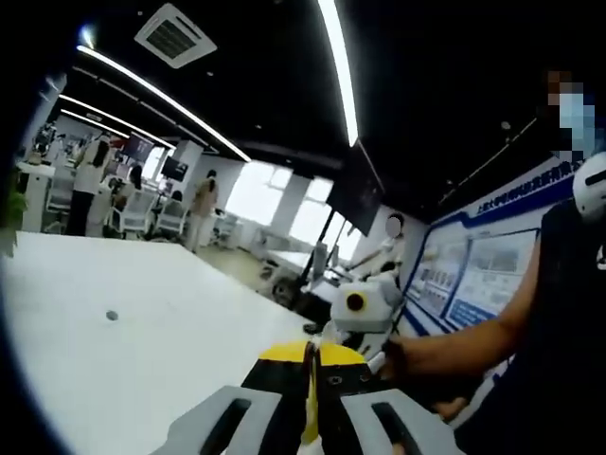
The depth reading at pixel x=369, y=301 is 0.24 m.
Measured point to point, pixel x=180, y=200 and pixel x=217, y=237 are 1.73 m apart.
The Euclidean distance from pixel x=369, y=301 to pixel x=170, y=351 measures 0.44 m.
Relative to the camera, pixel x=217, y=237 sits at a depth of 4.09 m.
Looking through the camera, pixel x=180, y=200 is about 2.44 m away.
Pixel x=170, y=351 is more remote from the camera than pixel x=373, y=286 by 0.08 m.
